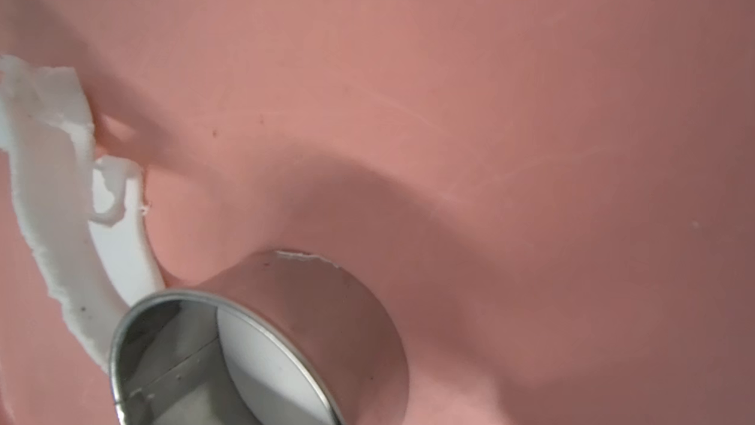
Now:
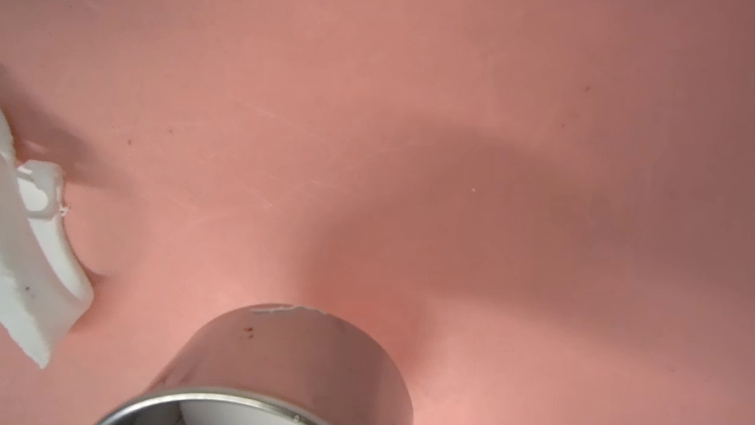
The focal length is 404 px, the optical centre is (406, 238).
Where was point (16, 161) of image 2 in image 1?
[95, 153]
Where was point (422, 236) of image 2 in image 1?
[593, 282]
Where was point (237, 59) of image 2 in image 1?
[349, 27]
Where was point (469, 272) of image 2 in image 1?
[663, 339]
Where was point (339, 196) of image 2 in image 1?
[474, 217]
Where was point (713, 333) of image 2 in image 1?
out of view
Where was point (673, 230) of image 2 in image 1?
out of view
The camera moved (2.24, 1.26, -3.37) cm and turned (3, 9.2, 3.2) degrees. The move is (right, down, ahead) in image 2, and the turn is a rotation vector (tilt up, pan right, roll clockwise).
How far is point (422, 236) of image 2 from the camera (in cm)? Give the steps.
In image 1: (593, 282)
Lens distortion: small
Corrected for the turn = (593, 282) rotated by (-3, -9.2, -3.2) degrees = (523, 292)
Parallax in x = 523 - 422 = 101 px
Pixels from centre = 523 - 406 = 117 px
Depth = (focal length * move right - pixels from centre * move ahead) / parallax = (404 * 2.24 - 117 * (-3.37)) / 101 = (904.96 - (-394.29)) / 101 = 1299.25 / 101 = 12.9 cm
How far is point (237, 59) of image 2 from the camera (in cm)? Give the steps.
In image 1: (349, 27)
Lens distortion: small, but non-square pixels can throw off triangulation
Depth by eye: about 12.8 cm
